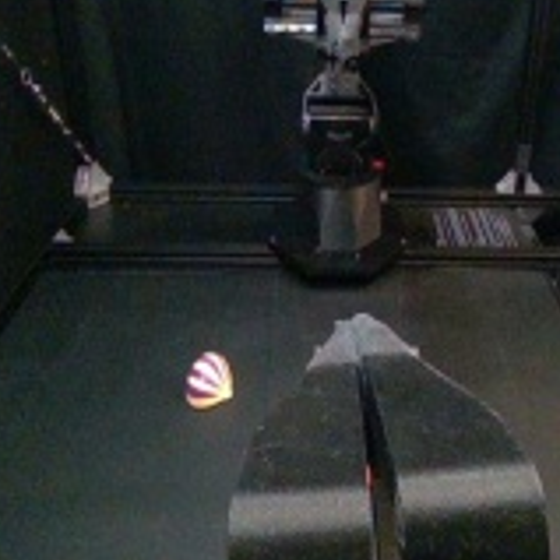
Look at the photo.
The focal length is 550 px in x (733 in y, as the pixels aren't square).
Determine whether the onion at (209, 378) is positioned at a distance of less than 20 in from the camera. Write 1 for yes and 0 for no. 0
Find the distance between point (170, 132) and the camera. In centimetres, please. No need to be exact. 110
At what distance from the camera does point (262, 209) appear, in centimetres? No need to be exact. 105
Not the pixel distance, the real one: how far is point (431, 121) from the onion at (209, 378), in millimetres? 589
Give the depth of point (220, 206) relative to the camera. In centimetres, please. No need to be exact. 109
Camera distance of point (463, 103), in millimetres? 993
